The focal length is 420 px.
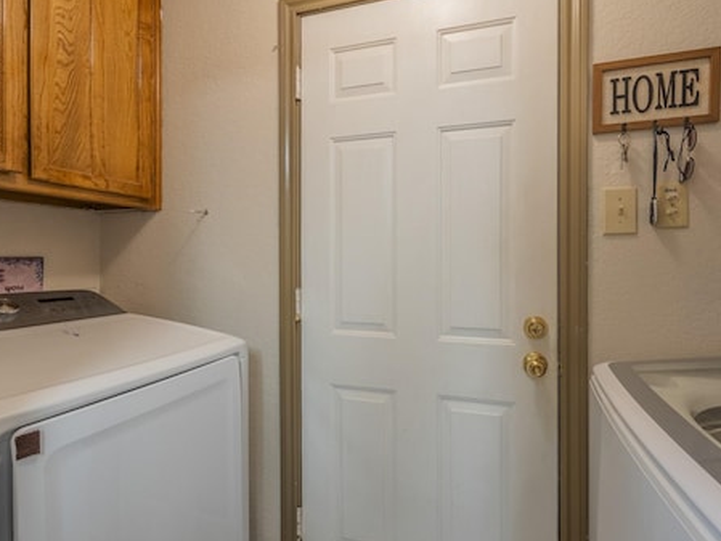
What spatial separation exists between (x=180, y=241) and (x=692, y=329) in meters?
1.69

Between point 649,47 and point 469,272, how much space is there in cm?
76

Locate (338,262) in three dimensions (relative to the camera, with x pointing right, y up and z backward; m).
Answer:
(-0.07, 0.03, -1.41)

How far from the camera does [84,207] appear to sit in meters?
1.71

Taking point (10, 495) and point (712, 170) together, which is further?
point (712, 170)

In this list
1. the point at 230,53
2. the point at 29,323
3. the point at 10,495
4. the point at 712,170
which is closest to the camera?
the point at 10,495

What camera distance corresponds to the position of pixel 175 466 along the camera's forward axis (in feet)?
3.45

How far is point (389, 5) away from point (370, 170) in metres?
0.53

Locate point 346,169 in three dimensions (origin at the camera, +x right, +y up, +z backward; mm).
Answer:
(-44, 339, -1386)

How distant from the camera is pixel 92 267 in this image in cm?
176

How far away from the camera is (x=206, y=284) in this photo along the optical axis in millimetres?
1610

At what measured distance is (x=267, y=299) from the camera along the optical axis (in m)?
1.52

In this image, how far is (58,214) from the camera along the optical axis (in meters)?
1.64

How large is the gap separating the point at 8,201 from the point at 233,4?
1028 mm

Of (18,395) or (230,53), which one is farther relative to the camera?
(230,53)

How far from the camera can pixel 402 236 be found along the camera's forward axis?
1322mm

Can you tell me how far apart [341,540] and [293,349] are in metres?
0.65

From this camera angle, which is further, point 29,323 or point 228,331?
point 228,331

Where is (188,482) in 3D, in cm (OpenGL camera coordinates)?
(-43, -53, -109)

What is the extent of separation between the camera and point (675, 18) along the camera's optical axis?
1.01 meters

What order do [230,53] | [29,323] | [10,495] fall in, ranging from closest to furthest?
1. [10,495]
2. [29,323]
3. [230,53]

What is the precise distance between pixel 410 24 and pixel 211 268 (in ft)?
3.59

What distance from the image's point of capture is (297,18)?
1428 mm
